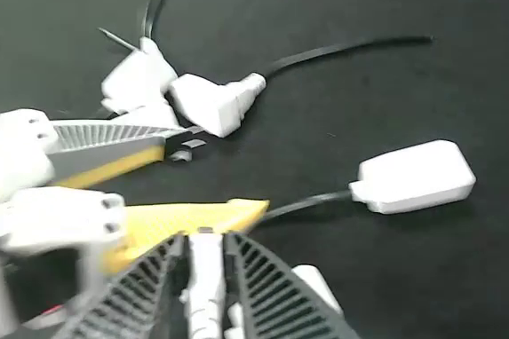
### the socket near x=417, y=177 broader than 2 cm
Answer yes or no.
yes

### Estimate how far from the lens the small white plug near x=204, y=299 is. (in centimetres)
about 11.3 cm

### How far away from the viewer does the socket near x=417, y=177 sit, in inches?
about 8.6 in

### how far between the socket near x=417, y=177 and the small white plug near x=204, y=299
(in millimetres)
about 156 mm

